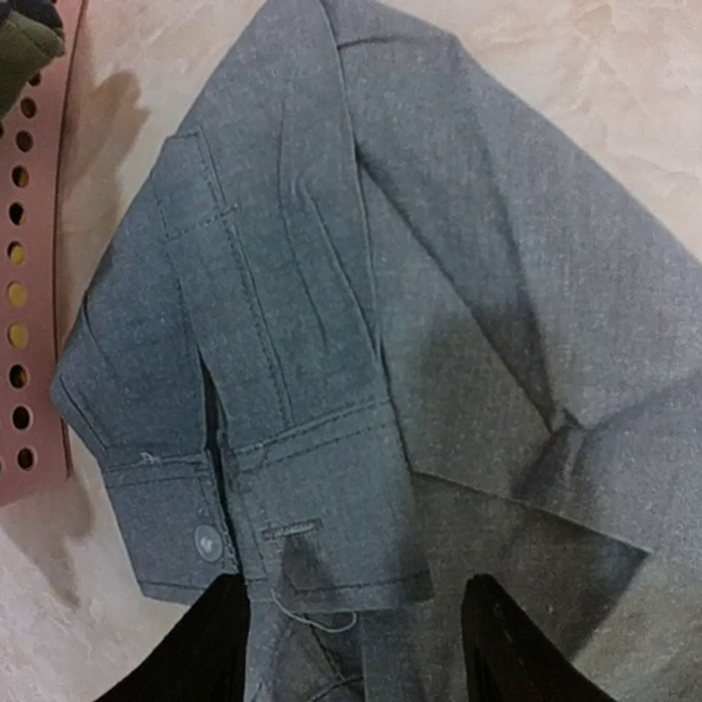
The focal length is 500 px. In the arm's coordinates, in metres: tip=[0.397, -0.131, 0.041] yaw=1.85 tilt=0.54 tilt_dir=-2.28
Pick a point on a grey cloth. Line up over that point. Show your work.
Grey cloth: pixel (367, 281)
Going straight down, the gripper lands at: (382, 561)
Offset right in the picture ~ -0.006 m
Offset up in the picture ~ 0.068 m
Picture right, in the arm's axes = (cos(yaw), sin(yaw)) = (cos(1.85), sin(1.85)) = (-0.276, 0.961)
Picture up, in the arm's axes = (-sin(yaw), cos(yaw)) = (-0.961, -0.276)
Move = offset right * picture right + offset up * picture up = -0.006 * (-0.276, 0.961) + 0.068 * (-0.961, -0.276) = (-0.064, -0.025) m
Target = tip + move = (0.397, -0.131) + (-0.064, -0.025) = (0.333, -0.156) m
Length of the move = sqrt((-0.064)**2 + (-0.025)**2) = 0.069 m
Lined up before moving (within 0.02 m)? 0.069 >= 0.02, so no
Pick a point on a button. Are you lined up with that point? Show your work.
Button: pixel (208, 541)
Going straight down, the gripper lands at: (382, 561)
Offset right in the picture ~ -0.055 m
Offset up in the picture ~ -0.007 m (measured parallel to the ground, though from here the point appears above the landing spot)
Picture right, in the arm's axes = (cos(yaw), sin(yaw)) = (cos(1.85), sin(1.85)) = (-0.276, 0.961)
Picture up, in the arm's axes = (-sin(yaw), cos(yaw)) = (-0.961, -0.276)
Move = offset right * picture right + offset up * picture up = -0.055 * (-0.276, 0.961) + (-0.007) * (-0.961, -0.276) = (0.022, -0.051) m
Target = tip + move = (0.397, -0.131) + (0.022, -0.051) = (0.419, -0.182) m
Length of the move = sqrt(0.022**2 + (-0.051)**2) = 0.056 m
Lined up (within 0.02 m)? 0.056 >= 0.02, so no
